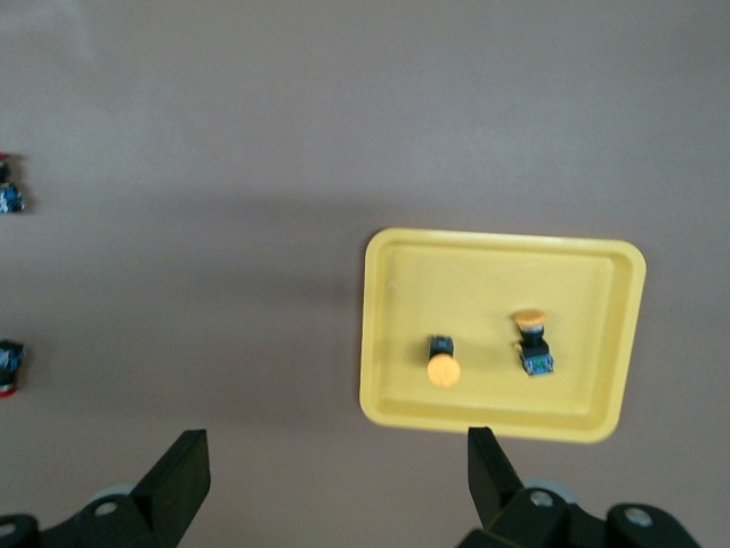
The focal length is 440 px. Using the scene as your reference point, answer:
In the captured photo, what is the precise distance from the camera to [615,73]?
0.50 meters

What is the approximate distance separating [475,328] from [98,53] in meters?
0.59

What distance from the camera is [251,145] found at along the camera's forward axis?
55.6 centimetres

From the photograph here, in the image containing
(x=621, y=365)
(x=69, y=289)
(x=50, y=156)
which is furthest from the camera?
(x=69, y=289)

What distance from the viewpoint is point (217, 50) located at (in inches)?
21.08

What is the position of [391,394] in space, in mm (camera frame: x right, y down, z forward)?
(33, 164, 610)

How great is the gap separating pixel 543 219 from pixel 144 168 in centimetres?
51.5

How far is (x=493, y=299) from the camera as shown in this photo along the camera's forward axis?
568mm

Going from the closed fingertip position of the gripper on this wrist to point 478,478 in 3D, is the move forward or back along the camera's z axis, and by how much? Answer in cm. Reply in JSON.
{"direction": "back", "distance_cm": 3.0}

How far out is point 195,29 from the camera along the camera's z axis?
1.748ft

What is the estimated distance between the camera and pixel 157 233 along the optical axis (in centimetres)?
59.3

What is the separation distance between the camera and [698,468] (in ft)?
1.93

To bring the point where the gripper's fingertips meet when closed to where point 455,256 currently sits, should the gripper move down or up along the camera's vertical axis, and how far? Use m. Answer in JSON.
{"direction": "up", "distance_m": 0.085}

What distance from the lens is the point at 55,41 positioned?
1.810ft

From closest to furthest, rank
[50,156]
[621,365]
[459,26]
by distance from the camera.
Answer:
[459,26], [621,365], [50,156]

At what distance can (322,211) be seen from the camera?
56.6cm

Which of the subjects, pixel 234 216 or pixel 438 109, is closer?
pixel 438 109

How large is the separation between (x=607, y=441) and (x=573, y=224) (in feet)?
0.99

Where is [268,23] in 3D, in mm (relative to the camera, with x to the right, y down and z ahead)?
(-118, -302, 524)

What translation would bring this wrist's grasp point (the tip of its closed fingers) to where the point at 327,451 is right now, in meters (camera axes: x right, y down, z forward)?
(-0.047, 0.195, 0.475)

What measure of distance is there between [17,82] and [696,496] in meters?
1.06

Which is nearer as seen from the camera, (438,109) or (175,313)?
(438,109)

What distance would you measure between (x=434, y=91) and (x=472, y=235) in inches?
6.97

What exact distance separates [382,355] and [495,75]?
1.230ft

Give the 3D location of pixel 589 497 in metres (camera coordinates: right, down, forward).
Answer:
(0.311, 0.310, 0.613)

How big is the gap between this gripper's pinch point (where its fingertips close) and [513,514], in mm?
78

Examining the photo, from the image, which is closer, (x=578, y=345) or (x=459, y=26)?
(x=459, y=26)
